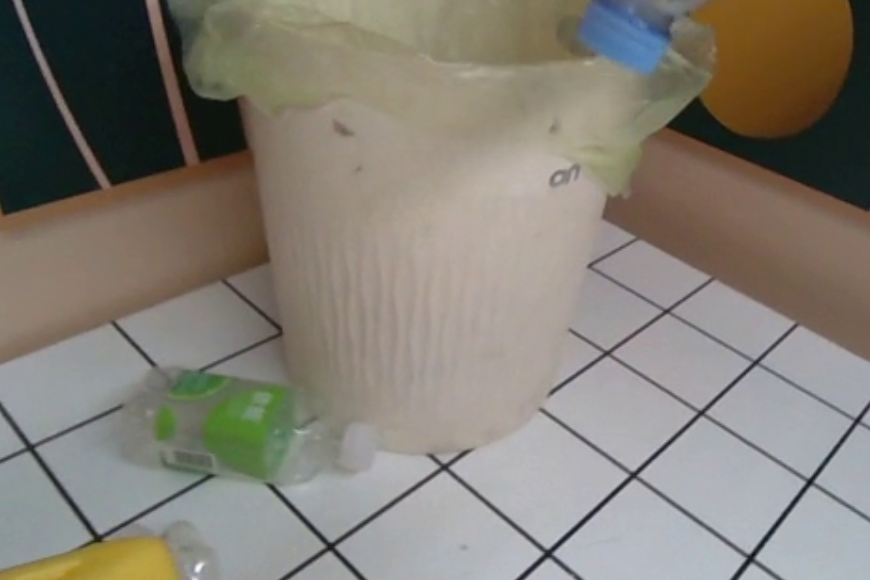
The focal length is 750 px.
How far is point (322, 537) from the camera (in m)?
0.48
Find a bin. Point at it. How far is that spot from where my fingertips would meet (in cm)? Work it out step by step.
Where the fingertips would meet: pixel (546, 576), depth ≈ 9.4 cm
Bin: pixel (407, 226), depth ≈ 41.5 cm
Ahead = object depth - fingertip depth = 41.5 - 9.4 = 32.1 cm
Right of the fingertips ≈ -7.2 cm
Down from the fingertips ≈ -7.8 cm
Straight-line distance = √(ahead² + right² + down²) = √(32.1² + (-7.2)² + (-7.8)²) = 33.8 cm
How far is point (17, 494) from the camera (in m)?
0.47
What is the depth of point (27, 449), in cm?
50.4
